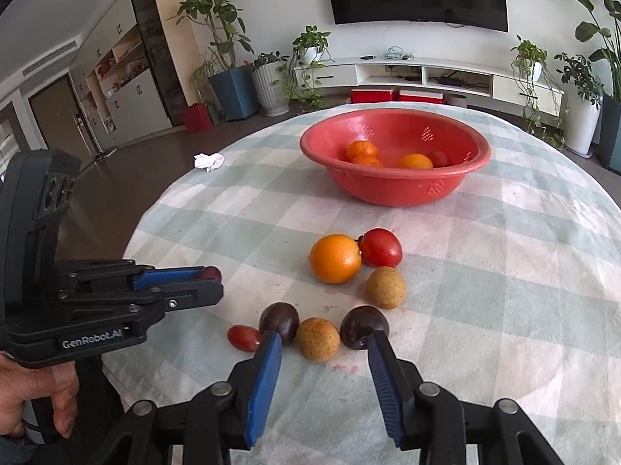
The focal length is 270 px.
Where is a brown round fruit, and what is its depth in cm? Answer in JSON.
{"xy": [318, 338], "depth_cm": 15.5}
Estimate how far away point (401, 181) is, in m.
0.203
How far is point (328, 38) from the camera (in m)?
1.682
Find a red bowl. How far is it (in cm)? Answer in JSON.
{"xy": [398, 131], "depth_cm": 31.6}
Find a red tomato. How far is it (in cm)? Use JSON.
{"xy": [380, 248], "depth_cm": 19.1}
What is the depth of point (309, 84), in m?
1.788
